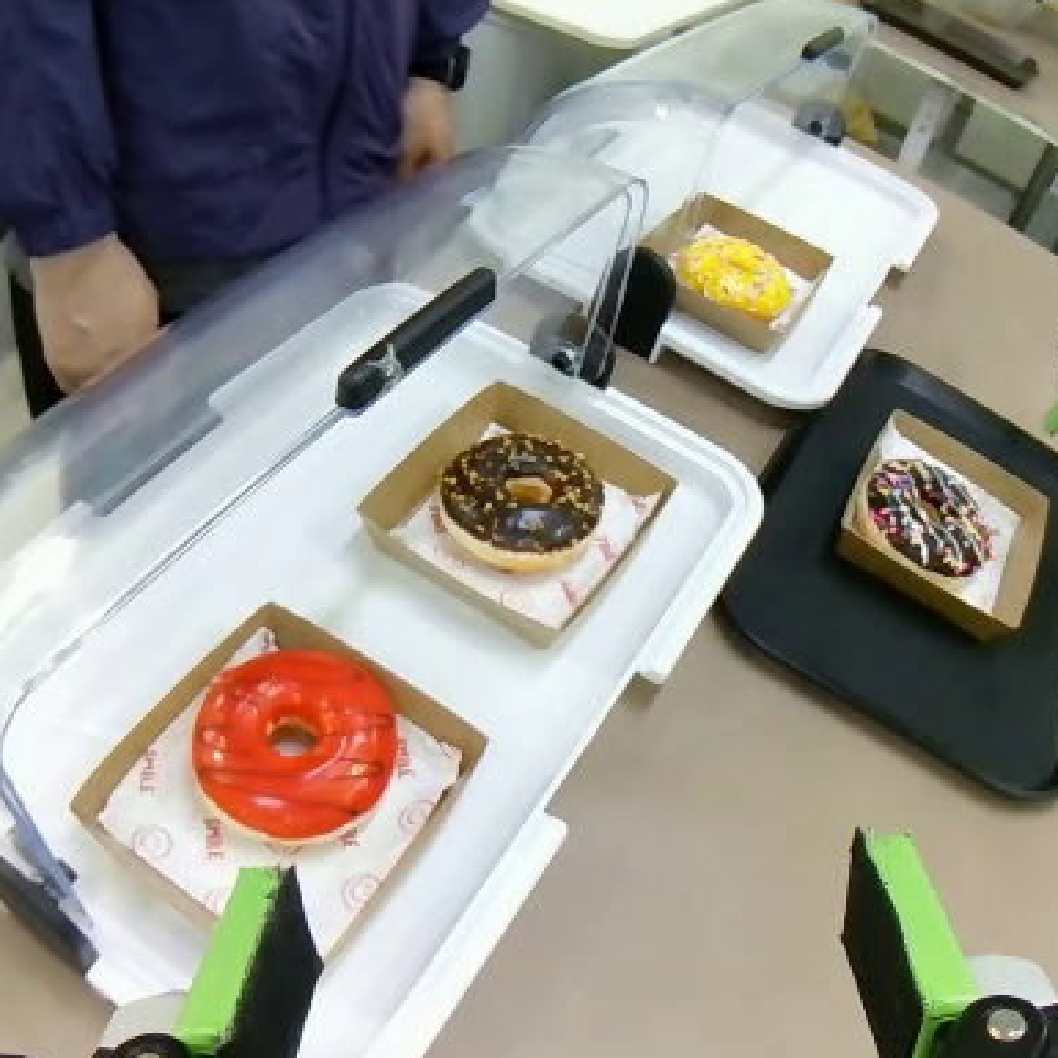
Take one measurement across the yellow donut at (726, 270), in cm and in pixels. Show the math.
True span ~ 9.3 cm
Edges: (684, 248), (790, 300)
Apparent span = sqrt((790 - 684)**2 + (300 - 248)**2) = 118 px
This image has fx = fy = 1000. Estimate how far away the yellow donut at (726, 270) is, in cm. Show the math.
Distance from the camera = focal length * true span / apparent span = 1000 * 9.3 / 118 = 78.8 cm
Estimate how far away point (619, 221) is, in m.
0.54
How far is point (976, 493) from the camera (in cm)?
67.3
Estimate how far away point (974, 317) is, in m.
0.85
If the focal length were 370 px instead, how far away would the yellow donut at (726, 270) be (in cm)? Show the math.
Distance from the camera = focal length * true span / apparent span = 370 * 9.3 / 118 = 29.2 cm
